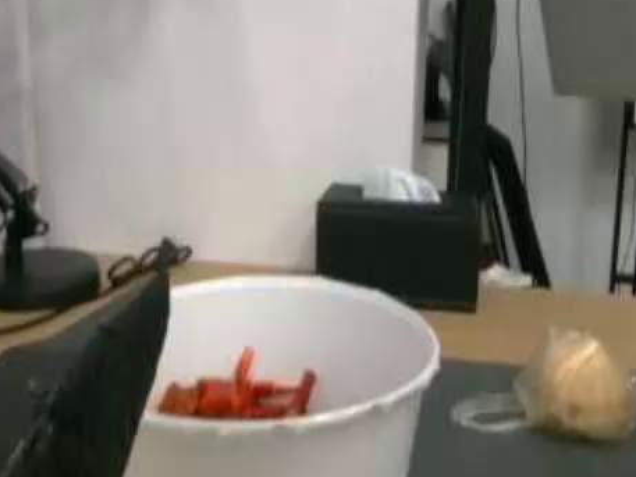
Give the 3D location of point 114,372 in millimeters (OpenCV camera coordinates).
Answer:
(-31, 16, 108)

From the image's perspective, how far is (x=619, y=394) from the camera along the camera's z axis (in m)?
0.52

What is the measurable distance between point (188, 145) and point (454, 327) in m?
0.42

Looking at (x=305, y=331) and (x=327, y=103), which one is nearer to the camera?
(x=305, y=331)

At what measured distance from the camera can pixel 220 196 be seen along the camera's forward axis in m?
0.96

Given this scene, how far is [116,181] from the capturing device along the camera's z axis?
38.74 inches

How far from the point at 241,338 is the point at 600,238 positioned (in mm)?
2832

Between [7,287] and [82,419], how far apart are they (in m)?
0.76

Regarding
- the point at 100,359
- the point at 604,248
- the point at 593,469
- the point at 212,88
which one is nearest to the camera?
the point at 100,359

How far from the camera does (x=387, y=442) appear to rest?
1.244ft

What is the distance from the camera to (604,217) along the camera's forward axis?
3.01m

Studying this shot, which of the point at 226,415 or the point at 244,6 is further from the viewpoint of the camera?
the point at 244,6

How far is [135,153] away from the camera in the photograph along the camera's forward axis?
3.192 ft

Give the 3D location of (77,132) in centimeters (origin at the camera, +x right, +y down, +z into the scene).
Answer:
(-33.1, -10.9, 98.3)

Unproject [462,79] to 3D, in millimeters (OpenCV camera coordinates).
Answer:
(218, -178, 1019)

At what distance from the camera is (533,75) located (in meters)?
2.97

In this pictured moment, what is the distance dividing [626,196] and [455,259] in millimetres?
2503

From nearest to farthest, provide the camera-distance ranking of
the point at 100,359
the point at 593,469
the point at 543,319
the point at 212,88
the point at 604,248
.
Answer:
the point at 100,359, the point at 593,469, the point at 543,319, the point at 212,88, the point at 604,248

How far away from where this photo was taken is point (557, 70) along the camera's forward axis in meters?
2.11

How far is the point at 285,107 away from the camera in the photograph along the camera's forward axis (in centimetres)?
92.9

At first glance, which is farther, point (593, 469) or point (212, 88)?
point (212, 88)

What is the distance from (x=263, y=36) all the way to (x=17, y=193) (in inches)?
13.21

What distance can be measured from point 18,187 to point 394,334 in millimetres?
530
